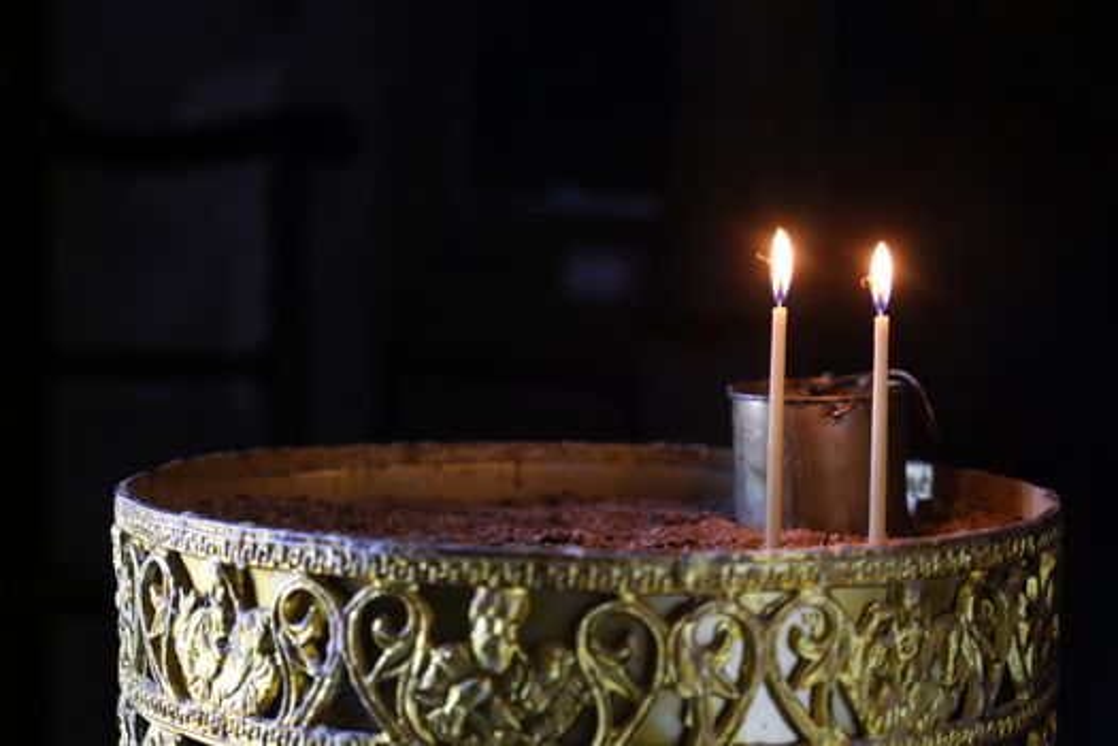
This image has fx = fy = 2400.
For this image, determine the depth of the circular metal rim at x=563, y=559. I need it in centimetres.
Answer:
102.3 cm
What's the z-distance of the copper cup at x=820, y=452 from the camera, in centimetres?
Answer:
120.7 cm
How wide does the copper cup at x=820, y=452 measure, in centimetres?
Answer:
8.7 cm
